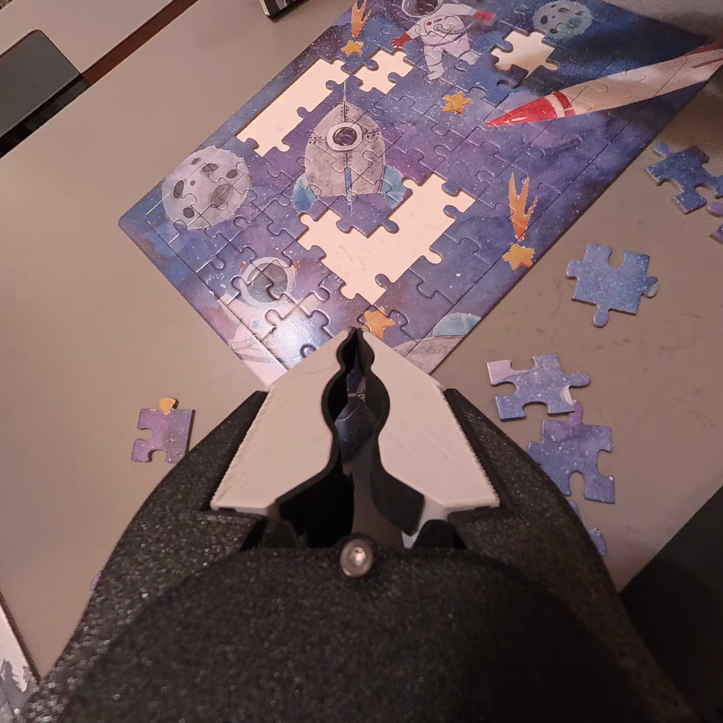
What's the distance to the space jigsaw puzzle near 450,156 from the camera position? 0.174 meters
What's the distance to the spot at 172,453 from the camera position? 0.156 meters
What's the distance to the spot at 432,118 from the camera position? 0.182 meters
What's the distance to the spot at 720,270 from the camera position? 0.139 meters
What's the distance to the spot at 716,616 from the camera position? 0.098 meters
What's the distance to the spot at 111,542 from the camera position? 0.151 meters
